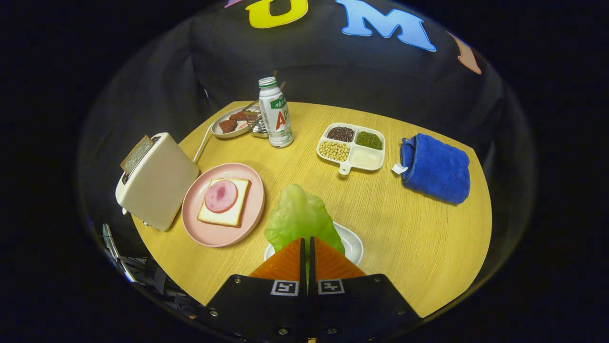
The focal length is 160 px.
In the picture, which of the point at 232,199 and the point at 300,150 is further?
the point at 300,150

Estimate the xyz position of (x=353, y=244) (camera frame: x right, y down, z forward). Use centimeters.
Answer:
(7.0, 12.1, 21.9)

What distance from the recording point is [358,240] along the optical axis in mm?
218

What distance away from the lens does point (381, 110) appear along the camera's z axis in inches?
20.13

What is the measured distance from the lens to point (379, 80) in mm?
406

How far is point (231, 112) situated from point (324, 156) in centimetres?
46.1

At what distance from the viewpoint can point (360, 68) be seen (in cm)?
39.2

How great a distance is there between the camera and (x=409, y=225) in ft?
0.766

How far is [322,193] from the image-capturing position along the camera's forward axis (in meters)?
0.300

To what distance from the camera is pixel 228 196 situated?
271 mm

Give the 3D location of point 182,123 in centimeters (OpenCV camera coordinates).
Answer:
(-78.2, -38.7, 66.8)

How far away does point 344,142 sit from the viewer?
1.171 ft

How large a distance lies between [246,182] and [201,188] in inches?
4.99

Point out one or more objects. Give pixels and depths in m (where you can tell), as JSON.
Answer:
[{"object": "round light-wood table", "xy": [409, 247], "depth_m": 0.206}, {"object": "pink round plate", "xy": [223, 205], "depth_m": 0.259}, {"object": "small white oval dish", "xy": [352, 243], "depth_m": 0.221}, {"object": "cream plastic toaster", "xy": [157, 181]}, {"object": "pale green leafy lettuce leaf", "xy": [299, 216]}]

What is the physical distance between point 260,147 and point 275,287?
0.395 metres

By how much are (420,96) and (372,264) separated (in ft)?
2.002

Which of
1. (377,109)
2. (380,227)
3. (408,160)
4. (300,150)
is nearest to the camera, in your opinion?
(380,227)

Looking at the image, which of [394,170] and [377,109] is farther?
[377,109]
